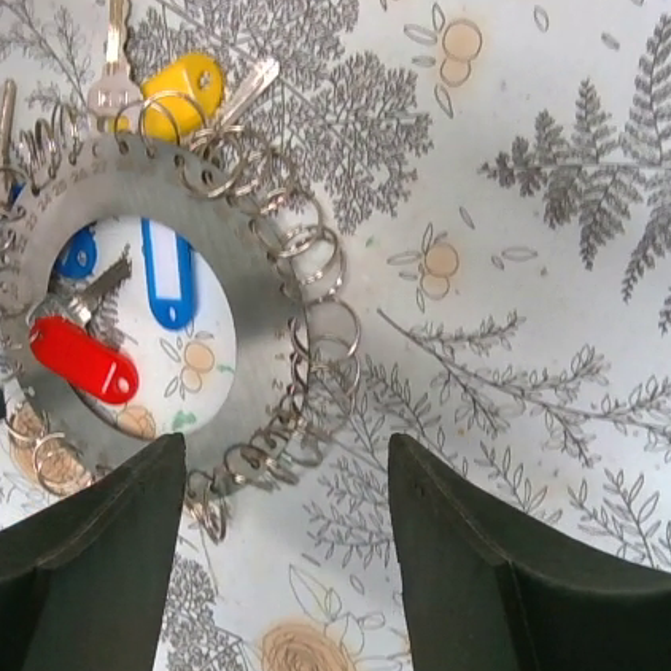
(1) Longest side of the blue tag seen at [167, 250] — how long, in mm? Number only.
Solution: 37
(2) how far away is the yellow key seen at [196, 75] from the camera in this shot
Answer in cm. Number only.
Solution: 20.4
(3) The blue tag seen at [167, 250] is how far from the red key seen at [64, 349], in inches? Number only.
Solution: 2.5
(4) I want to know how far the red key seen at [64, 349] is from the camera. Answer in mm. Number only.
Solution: 248
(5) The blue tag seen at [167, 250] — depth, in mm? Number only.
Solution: 224
